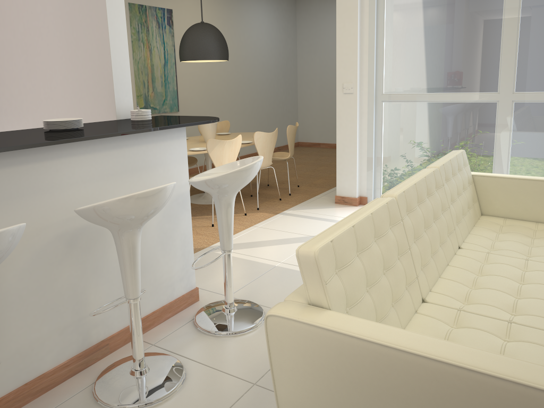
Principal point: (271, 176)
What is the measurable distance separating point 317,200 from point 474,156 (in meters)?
1.85

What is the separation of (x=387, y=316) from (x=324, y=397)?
1.62ft

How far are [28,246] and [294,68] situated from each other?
856 centimetres

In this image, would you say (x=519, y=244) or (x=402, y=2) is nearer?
(x=519, y=244)

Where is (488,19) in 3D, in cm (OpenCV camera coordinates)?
(208, -150, 451)

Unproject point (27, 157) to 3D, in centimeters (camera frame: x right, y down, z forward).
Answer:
(-110, -8, 211)

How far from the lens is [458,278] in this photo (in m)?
2.37

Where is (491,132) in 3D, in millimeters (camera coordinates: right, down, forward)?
(2182, -435, 4682)

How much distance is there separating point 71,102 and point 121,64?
22.0 inches

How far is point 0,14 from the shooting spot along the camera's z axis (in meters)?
3.79

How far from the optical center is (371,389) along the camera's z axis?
4.31 feet

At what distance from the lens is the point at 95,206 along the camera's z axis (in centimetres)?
192

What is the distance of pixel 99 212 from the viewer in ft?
6.38

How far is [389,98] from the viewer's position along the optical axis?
5155mm

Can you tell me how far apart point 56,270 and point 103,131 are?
28.9 inches

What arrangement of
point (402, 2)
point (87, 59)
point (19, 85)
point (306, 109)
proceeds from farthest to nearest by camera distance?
point (306, 109) > point (402, 2) > point (19, 85) > point (87, 59)

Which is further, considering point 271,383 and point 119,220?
point 271,383

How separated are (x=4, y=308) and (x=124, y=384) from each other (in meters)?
0.65

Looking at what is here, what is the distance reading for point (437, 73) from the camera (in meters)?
4.85

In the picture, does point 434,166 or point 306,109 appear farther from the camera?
point 306,109

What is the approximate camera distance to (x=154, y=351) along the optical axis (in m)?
2.60

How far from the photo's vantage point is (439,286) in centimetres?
227

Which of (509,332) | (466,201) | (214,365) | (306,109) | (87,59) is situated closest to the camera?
(509,332)
